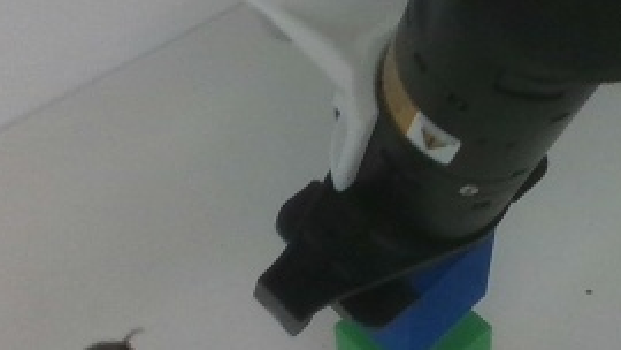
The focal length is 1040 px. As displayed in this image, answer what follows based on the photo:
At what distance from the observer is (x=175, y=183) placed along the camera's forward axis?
2.230 feet

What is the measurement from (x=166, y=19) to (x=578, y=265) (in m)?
0.346

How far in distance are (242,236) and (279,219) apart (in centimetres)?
27.1

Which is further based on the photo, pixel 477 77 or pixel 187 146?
pixel 187 146

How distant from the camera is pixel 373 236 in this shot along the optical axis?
1.135 feet

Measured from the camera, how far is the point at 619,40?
0.731 feet

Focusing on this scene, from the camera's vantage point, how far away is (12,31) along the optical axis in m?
0.688

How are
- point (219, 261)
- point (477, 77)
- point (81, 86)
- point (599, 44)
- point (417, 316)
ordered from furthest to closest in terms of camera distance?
1. point (81, 86)
2. point (219, 261)
3. point (417, 316)
4. point (477, 77)
5. point (599, 44)

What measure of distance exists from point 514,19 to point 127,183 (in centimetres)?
48.7

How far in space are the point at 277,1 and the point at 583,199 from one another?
35.8cm

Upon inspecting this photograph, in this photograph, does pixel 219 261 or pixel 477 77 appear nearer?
pixel 477 77

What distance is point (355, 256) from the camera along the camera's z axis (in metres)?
0.350

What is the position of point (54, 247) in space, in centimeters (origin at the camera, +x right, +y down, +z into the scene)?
(-15.4, 4.3, 65.6)

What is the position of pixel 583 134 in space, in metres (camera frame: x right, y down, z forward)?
(0.177, -0.026, 0.665)

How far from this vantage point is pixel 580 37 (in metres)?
0.224

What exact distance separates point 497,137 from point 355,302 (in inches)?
5.38

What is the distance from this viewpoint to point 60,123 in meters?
0.724

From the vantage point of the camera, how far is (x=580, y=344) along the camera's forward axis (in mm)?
567

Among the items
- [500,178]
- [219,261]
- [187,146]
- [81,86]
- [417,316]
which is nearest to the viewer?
[500,178]

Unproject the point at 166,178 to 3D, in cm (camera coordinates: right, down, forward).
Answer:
(-9.1, 0.2, 68.3)

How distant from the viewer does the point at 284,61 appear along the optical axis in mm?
742

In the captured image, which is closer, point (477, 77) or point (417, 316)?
point (477, 77)

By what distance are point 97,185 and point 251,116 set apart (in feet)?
0.357
